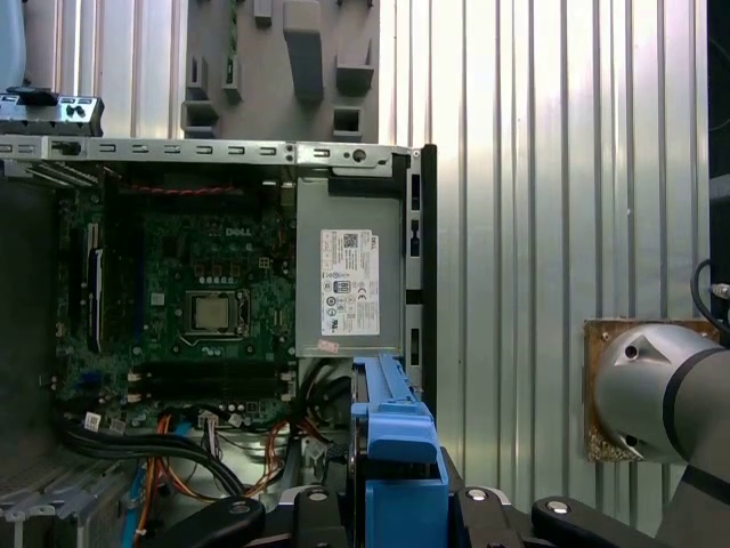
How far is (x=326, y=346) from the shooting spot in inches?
12.96

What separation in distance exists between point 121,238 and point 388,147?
0.26 meters

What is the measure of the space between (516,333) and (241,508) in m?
0.45

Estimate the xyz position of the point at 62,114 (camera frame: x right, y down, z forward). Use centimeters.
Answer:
(-23.4, -12.7, 34.4)

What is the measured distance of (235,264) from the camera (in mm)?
458

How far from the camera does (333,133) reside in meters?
0.48

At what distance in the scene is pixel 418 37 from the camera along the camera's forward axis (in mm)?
504

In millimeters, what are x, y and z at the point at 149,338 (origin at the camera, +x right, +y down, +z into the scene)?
(-218, 59, 454)

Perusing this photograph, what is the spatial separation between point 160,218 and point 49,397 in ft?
0.68

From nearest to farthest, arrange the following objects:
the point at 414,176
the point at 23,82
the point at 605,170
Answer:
the point at 414,176 → the point at 23,82 → the point at 605,170

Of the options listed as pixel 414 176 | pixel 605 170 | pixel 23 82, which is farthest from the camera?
pixel 605 170

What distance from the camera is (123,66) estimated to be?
47.3cm

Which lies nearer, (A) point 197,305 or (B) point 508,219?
(A) point 197,305

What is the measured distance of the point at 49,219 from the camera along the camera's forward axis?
441 mm

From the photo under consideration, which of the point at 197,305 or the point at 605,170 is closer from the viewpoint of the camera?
the point at 197,305

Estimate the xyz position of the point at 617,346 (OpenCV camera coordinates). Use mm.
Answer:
(273, 72, 484)

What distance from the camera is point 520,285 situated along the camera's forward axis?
1.655 feet

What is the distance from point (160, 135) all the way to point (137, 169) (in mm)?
175

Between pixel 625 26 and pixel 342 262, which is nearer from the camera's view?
pixel 342 262

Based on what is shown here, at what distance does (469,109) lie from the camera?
19.96 inches

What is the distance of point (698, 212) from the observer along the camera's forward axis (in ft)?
1.73

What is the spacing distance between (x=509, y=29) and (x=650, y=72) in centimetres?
17.8

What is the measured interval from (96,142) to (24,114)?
0.292 ft
